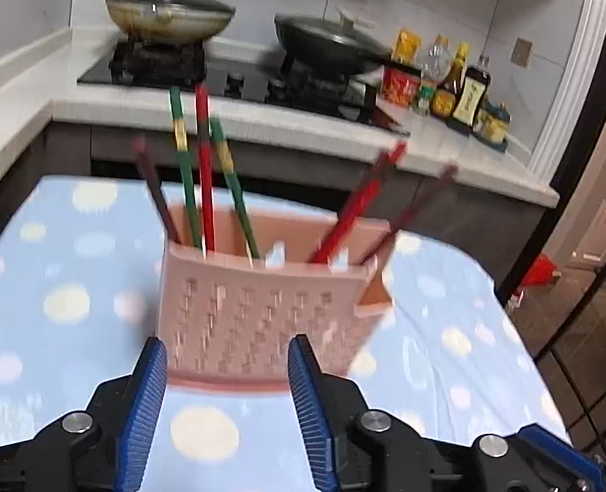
Q: Please report the distance between the lens and point column 382, row 268.
a: 17.2 centimetres
b: 70.0 centimetres
c: 34.7 centimetres
A: c
Q: Has point column 271, row 427 got more than 60 centimetres of space between it and the camera?
a: No
b: Yes
A: a
Q: How far off is point column 64, row 260 from whoever took this picture?
a: 37.0 centimetres
b: 20.8 centimetres
A: a
Q: How far is point column 104, row 200 located from point column 260, row 289?
a: 17.0 centimetres
b: 31.7 centimetres
c: 59.0 centimetres
A: b
